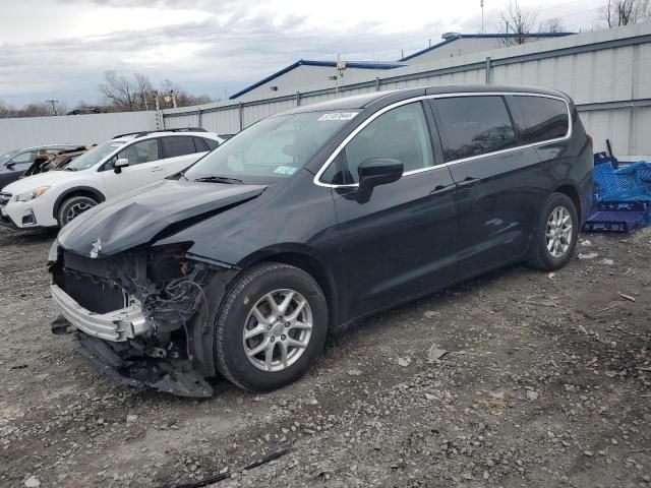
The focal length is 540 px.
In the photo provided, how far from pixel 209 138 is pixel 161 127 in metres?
16.9

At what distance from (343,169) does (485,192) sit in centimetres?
144

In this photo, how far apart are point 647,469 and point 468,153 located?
2720 mm

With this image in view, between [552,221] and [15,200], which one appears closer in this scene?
[552,221]

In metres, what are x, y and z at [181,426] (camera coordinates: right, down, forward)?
(-0.84, 1.06, 3.17)

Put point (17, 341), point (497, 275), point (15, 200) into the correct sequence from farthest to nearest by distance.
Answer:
1. point (15, 200)
2. point (497, 275)
3. point (17, 341)

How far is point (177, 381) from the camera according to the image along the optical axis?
321 cm

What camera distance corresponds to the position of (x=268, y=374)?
339 centimetres

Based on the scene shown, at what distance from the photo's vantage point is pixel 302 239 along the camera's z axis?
3461mm

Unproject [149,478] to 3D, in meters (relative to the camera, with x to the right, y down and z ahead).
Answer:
(-0.88, 1.18, 2.72)

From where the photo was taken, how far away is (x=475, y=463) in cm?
270

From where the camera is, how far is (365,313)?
12.9ft

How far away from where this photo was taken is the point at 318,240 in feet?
11.6

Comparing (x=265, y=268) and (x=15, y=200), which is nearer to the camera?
(x=265, y=268)

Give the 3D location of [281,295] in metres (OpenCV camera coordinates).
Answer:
(-0.28, 0.32, 3.43)

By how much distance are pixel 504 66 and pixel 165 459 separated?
32.1 ft

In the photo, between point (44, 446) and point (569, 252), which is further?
point (569, 252)

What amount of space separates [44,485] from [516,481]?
2310 millimetres

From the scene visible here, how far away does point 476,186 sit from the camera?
177 inches

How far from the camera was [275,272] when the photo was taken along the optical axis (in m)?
3.33

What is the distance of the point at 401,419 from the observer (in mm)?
3115

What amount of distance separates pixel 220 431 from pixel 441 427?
125 centimetres

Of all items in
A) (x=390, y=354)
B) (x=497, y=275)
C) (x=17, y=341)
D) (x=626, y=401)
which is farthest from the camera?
(x=497, y=275)
